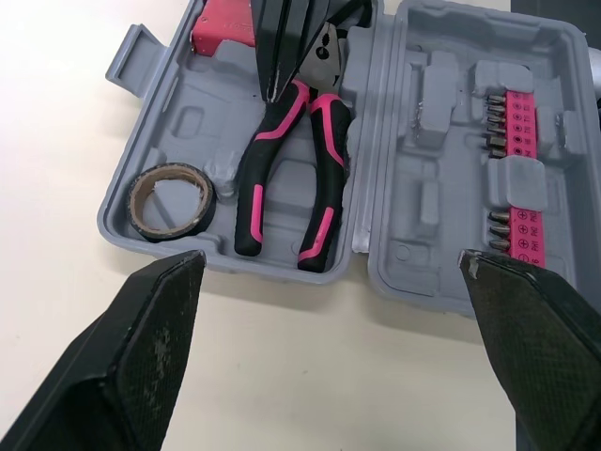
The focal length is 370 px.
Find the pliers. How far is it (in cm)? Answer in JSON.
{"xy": [331, 115], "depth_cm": 19.4}
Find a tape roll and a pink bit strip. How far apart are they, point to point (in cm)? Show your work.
Tape roll: at (170, 171), depth ≈ 18.6 cm
Pink bit strip: at (312, 253), depth ≈ 16.6 cm
Offset across the image ≈ 8.1 cm
Depth offset = 18.6 - 16.6 = 2.0 cm
Total distance = √(offset across the image² + depth offset²) = √(8.1² + 2.0²) = 8.3 cm
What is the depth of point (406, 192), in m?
0.192
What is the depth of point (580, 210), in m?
0.191
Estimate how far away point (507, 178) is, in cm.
18.7
